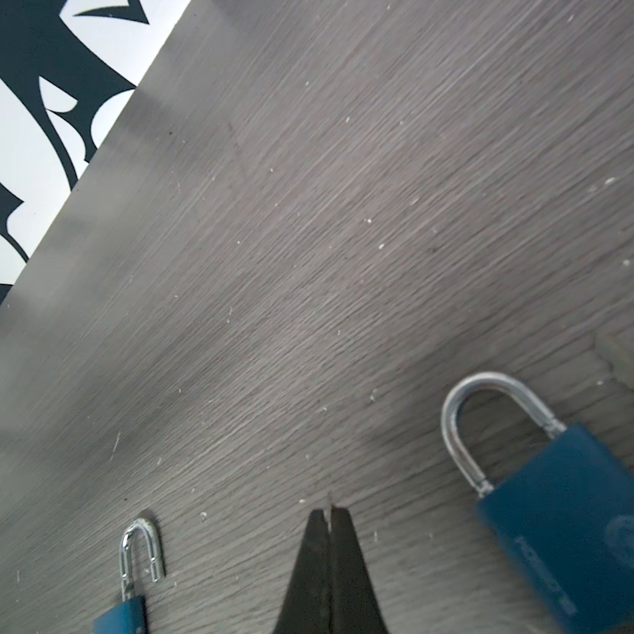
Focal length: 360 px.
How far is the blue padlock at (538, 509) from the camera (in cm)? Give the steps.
Physical span ~ 3.5 cm
Edges: (498, 539), (612, 455)
Apparent span = sqrt((612 - 498)**2 + (539 - 455)**2) = 142 px
Distance from the camera = focal length * physical span / apparent span = 360 * 3.5 / 142 = 8.9 cm
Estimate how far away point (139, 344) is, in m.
0.268
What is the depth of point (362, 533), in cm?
13.5
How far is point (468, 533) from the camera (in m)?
0.114
